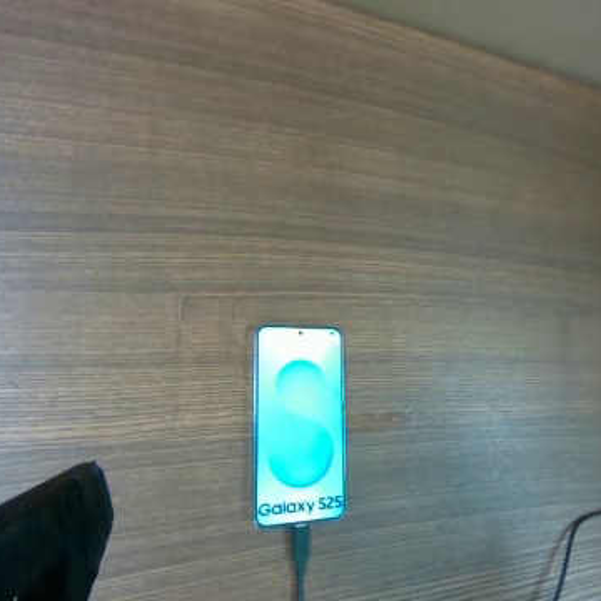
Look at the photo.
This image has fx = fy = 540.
forward gripper travel left to the phone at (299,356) ... 0.28 meters
lateral move to align with the phone ... left 0.06 meters
